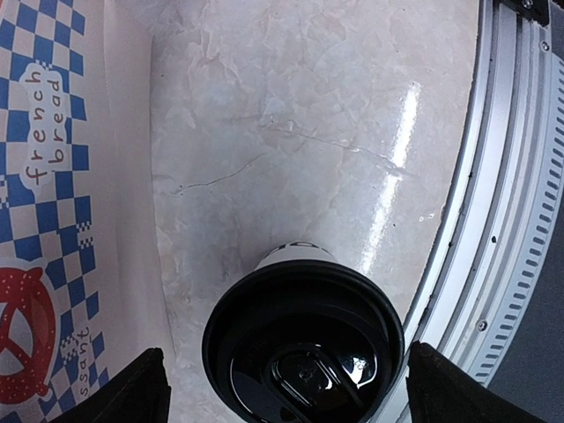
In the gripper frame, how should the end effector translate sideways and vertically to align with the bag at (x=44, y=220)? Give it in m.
Left by 0.094 m, up by 0.041 m.

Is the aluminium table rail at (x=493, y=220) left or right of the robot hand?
Right.

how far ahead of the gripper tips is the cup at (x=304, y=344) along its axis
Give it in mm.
13 mm.

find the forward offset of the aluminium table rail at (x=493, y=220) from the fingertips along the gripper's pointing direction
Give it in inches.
5.2 in.

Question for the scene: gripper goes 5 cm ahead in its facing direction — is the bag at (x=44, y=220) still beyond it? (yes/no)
No.

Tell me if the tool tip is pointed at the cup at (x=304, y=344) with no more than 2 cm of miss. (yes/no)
Yes.

